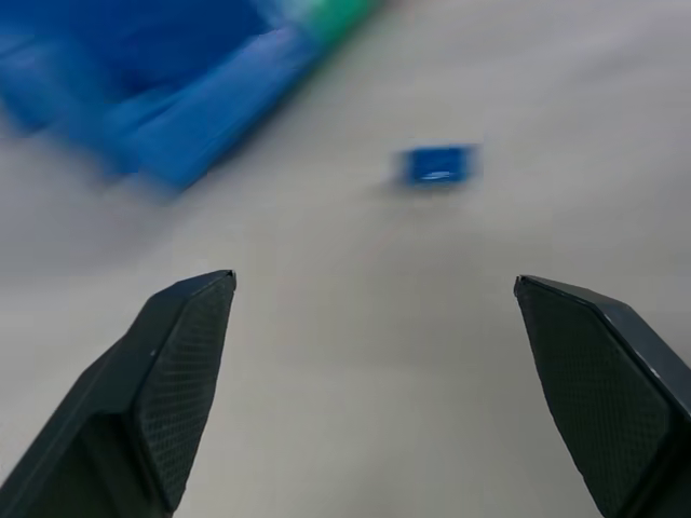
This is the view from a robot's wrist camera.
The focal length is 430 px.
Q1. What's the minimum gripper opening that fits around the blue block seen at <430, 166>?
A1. 0.7 in

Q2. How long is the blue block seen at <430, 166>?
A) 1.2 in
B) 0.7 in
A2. A) 1.2 in

